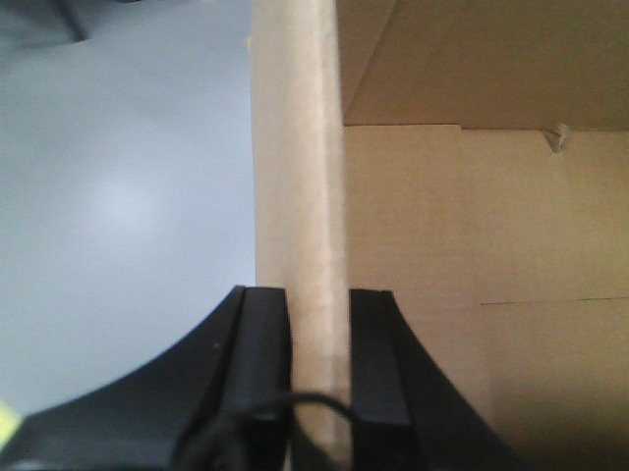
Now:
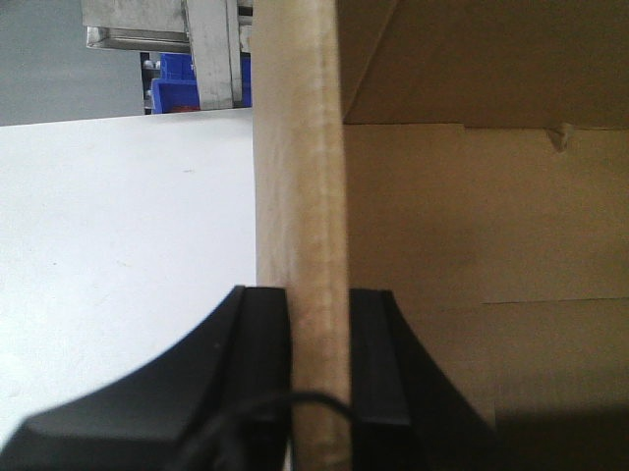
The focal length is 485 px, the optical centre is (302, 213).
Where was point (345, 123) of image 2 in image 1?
[344, 124]
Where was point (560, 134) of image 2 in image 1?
[556, 135]
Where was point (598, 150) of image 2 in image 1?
[593, 152]
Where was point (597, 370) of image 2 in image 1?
[592, 368]
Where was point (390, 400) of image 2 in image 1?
on the gripper
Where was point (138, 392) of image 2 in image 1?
on the gripper
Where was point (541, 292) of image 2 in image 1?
[537, 292]
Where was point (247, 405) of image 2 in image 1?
on the gripper
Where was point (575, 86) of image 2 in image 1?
[570, 89]
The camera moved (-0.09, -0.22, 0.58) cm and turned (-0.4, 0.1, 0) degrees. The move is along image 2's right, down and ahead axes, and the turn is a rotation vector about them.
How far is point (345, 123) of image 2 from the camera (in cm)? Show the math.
Match in image 1: (344, 124)
Lens distortion: small
With the camera's turn undone = (344, 124) rotated by (0.4, -0.1, 0) degrees = (343, 121)
Parallax in x = 343 - 345 = -2 px, too small to triangulate
Estimated depth ≈ 35.3 cm
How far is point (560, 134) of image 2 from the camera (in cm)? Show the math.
Match in image 1: (556, 135)
Lens distortion: small
With the camera's turn undone = (556, 135) rotated by (0.4, -0.1, 0) degrees = (555, 132)
Parallax in x = 555 - 560 = -5 px, too small to triangulate
Estimated depth ≈ 38.9 cm
